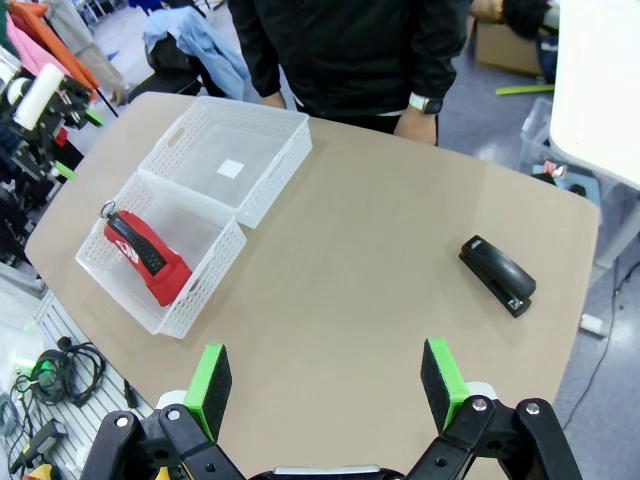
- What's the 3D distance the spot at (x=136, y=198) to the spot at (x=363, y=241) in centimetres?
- Roughly 45.8 centimeters
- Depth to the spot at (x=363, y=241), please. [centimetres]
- Roughly 53.7 centimeters
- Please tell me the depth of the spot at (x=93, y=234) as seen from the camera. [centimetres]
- Roughly 60.1 centimeters
